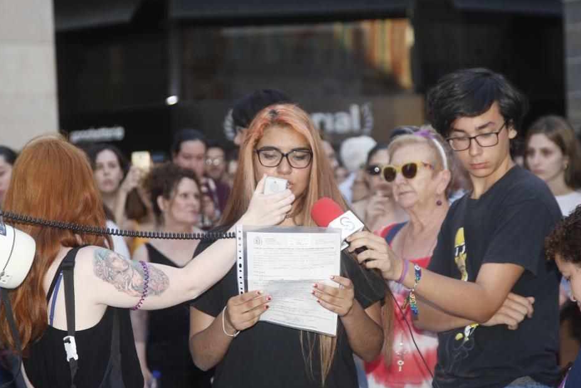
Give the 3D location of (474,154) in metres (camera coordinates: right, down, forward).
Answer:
(0.80, -0.17, 3.52)

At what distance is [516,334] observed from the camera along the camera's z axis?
3375mm

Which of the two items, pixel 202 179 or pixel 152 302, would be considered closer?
pixel 152 302

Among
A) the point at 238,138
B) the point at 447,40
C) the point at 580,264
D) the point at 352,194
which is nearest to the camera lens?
the point at 580,264

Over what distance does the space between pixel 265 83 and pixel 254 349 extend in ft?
52.0

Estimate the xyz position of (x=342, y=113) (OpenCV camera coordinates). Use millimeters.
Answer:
(1132, -1763, 17734)

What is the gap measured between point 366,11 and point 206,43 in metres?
3.64

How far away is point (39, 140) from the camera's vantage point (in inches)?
127

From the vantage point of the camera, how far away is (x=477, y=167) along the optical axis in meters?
3.54

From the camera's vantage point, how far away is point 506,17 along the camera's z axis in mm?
18955

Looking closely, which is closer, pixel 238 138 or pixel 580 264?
pixel 580 264

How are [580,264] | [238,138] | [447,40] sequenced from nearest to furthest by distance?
1. [580,264]
2. [238,138]
3. [447,40]

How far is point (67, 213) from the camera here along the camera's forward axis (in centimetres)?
315

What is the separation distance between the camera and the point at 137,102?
727 inches

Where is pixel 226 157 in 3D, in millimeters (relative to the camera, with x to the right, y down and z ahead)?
(-823, -474, 10467)

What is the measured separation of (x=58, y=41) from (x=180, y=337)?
14773 millimetres

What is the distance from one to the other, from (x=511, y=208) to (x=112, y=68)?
16.8m

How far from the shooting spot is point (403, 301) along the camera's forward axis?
4458 millimetres

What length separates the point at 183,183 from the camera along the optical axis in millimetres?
6394

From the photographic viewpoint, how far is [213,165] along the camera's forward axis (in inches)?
358

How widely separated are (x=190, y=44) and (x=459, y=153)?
15145 mm

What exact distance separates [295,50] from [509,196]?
15536 millimetres

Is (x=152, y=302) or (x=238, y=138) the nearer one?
(x=152, y=302)
